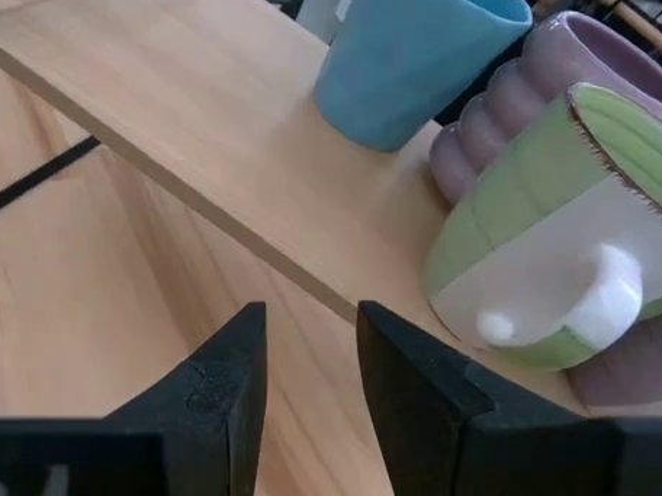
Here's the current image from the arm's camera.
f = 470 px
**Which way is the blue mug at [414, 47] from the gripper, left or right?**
right

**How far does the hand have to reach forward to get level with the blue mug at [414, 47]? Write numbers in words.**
sixteen centimetres

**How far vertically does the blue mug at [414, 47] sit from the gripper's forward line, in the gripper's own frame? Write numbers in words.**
six centimetres up

